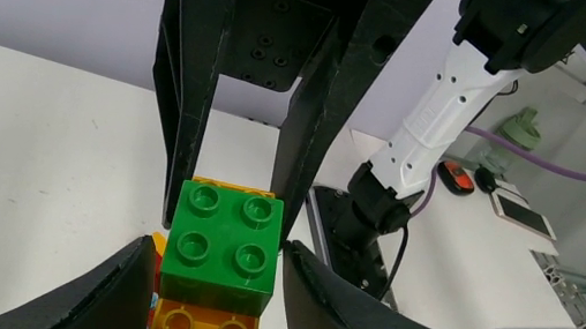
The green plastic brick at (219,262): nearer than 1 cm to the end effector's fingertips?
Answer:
No
